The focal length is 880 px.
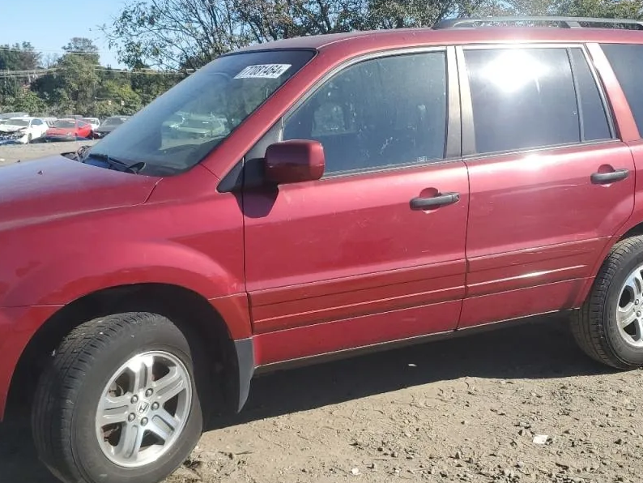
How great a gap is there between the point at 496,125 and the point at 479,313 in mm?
958

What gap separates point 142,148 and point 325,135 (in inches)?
35.7

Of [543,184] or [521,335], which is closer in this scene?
[543,184]

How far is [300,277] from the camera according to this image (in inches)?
152

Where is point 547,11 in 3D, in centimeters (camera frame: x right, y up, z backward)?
(499, 508, -1962)

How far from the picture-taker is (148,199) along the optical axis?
141 inches

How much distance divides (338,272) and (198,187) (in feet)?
2.45

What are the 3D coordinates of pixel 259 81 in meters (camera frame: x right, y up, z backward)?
(-0.30, 0.76, -4.20)

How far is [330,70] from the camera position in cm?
409

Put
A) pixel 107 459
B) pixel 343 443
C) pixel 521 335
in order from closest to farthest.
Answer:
pixel 107 459 → pixel 343 443 → pixel 521 335

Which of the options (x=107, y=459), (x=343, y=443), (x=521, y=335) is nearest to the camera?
(x=107, y=459)

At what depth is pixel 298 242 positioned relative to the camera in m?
3.83

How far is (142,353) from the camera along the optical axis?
349cm

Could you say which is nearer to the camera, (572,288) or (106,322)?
(106,322)

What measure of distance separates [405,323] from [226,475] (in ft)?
3.69

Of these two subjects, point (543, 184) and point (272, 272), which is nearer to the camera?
point (272, 272)

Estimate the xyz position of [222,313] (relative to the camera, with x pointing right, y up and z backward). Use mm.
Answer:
(-418, -302, -3683)

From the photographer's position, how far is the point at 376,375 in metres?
5.05

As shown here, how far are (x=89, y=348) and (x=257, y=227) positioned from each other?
87cm

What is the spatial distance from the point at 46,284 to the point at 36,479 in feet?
3.16

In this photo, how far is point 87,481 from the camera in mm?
3385

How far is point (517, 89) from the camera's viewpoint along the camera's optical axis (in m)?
4.58

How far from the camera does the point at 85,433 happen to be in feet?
11.0
